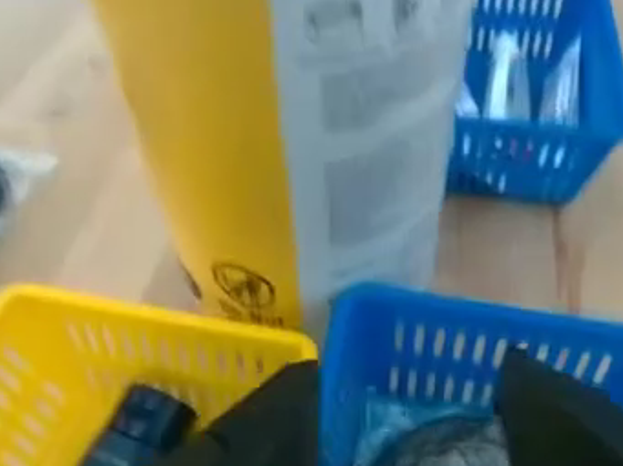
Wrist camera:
Question: What 3D move, in the hand's own frame, puts the fingertips on the blue basket at 527,161? I need it in centimetres.
Answer: right by 7.1 cm / up by 0.9 cm / forward by 17.9 cm

Question: how far should the hand go to the side and up or down to be in front of the yellow bin at 0,434
I need it in centimetres.
Answer: left by 13.0 cm / down by 6.5 cm

Question: From the fingertips, how far forward (along the gripper axis) is the yellow bin at 0,434? I need it in centimetres.
Answer: 7.1 cm

